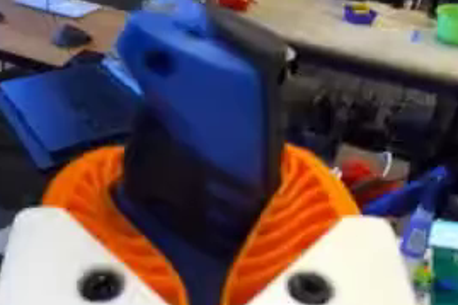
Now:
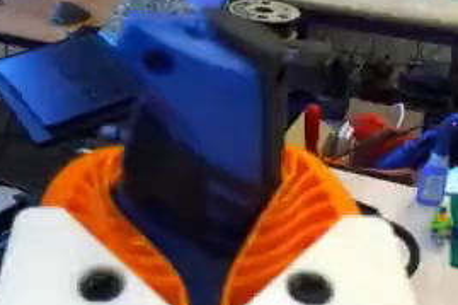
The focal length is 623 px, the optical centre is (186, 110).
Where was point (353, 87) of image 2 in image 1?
[339, 126]
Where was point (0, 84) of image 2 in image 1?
[5, 105]
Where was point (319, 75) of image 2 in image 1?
[307, 112]
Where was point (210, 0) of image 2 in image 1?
hidden
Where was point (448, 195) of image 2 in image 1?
[431, 247]
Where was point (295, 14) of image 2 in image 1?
[291, 54]
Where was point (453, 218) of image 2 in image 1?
[434, 272]
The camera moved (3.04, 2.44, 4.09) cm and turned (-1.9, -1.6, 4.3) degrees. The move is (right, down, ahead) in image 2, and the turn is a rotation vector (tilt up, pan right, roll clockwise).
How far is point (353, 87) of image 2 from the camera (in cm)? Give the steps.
Same point in image 1: (339, 126)
Lens distortion: small
Corrected for the turn = (339, 126) rotated by (1.9, 1.6, -4.3) degrees = (358, 93)
Disparity in y = 93 - 87 = 6 px, too small to triangulate
Depth by eye ≈ 278.9 cm
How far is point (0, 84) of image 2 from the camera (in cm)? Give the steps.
Same point in image 1: (5, 105)
Lens distortion: small
Corrected for the turn = (5, 105) rotated by (1.9, 1.6, -4.3) degrees = (23, 97)
Disparity in x = 23 - 0 = 23 px
Pixels from centre = 23 - 186 = -163 px
Depth = (focal length * move right - pixels from centre * move ahead) / disparity = (623 * 3.04 - (-163) * 4.09) / 23 = (1893.92 - (-666.67)) / 23 = 2560.59 / 23 = 111.3 cm
